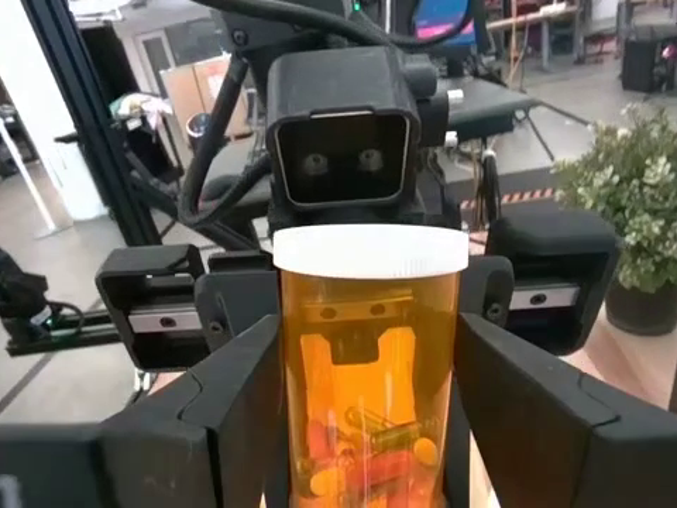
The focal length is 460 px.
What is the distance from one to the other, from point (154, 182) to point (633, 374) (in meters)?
0.557

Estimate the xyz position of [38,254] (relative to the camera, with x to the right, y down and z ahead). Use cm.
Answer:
(-230.8, 0.6, 342.3)

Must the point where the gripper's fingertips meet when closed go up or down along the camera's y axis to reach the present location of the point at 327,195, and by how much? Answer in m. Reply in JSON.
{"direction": "up", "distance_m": 0.040}

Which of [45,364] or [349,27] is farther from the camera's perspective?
[45,364]

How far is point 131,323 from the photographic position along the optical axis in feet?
0.577

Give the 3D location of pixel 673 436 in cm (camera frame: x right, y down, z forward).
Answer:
(3.5, 1.9, 4.9)

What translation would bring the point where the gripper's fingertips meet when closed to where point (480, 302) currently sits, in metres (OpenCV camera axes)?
(0.038, -0.003, 0.039)

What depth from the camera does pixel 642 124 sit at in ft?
1.331

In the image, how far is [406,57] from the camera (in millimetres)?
157

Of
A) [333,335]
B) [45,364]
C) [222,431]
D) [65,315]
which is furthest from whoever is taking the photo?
[45,364]

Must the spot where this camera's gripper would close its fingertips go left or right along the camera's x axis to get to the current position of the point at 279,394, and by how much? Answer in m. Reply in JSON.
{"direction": "left", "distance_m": 0.021}

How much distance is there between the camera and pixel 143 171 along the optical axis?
55.2cm

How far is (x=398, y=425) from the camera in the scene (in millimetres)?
98

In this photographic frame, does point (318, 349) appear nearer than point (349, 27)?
Yes

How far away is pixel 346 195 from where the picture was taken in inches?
6.52

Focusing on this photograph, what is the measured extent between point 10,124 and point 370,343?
5507 millimetres

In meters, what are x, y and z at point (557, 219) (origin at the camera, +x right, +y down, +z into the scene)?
(0.078, -0.012, 0.164)

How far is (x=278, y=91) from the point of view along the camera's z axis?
5.70 inches

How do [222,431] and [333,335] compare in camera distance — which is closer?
[222,431]

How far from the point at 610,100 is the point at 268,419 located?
5046mm

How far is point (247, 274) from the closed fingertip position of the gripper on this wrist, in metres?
0.058

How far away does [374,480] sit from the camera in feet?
0.329

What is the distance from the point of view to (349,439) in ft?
0.323

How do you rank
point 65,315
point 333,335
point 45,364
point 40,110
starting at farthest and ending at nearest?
point 40,110
point 45,364
point 65,315
point 333,335

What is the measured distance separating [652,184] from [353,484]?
15.46 inches

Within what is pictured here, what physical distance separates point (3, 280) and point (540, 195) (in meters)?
2.758

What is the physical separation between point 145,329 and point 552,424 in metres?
0.156
